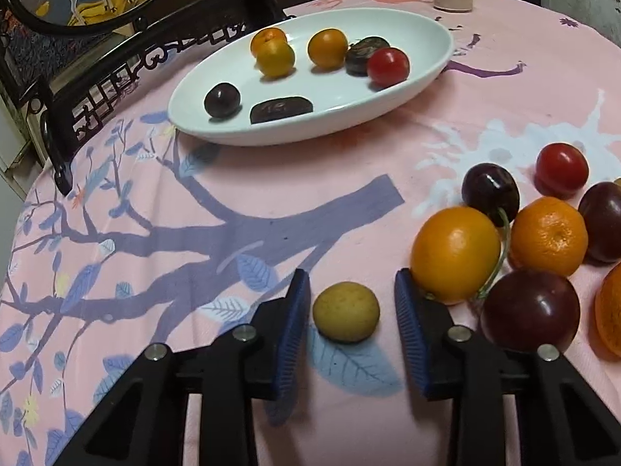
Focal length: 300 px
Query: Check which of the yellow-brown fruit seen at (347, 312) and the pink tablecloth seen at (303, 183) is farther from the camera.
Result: The pink tablecloth.
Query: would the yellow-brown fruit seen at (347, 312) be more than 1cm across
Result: Yep.
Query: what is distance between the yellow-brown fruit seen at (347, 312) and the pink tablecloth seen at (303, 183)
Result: About 9cm.
